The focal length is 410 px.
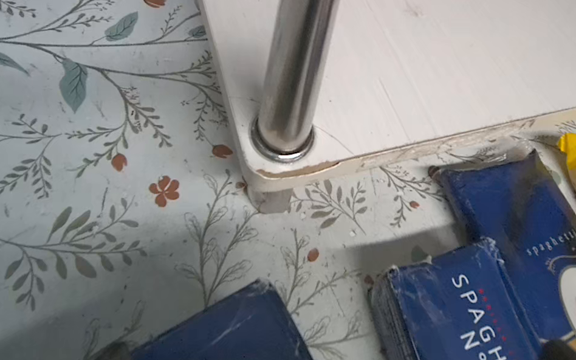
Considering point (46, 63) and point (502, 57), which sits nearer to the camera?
point (502, 57)

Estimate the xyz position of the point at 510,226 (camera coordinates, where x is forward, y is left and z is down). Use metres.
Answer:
(0.236, -0.134, 0.026)

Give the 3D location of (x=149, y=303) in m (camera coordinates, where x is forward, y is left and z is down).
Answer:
(0.217, 0.066, 0.054)

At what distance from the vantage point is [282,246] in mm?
238

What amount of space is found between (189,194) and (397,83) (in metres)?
0.132

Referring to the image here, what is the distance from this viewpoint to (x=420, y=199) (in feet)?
0.867

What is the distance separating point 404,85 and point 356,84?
29 millimetres

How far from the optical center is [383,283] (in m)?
0.210

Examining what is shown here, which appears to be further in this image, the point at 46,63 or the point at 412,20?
the point at 46,63

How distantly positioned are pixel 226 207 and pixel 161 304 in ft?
0.185

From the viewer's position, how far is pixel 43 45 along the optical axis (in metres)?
0.276

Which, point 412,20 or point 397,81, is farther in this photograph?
point 412,20

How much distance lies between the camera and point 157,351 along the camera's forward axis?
0.458 ft

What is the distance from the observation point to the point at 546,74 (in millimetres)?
242

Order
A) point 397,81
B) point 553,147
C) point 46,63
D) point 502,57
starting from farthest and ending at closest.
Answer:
point 553,147, point 46,63, point 502,57, point 397,81

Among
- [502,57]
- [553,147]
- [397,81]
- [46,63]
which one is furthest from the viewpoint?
[553,147]

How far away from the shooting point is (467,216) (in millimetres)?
244

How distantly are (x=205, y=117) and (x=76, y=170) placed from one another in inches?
2.98

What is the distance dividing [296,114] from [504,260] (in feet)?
0.492

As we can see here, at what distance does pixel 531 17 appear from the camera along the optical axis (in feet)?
0.876

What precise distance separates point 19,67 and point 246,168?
0.578 ft

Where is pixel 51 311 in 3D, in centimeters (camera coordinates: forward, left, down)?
(21.1, 10.8, 5.5)

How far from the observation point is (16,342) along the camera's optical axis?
0.669 ft
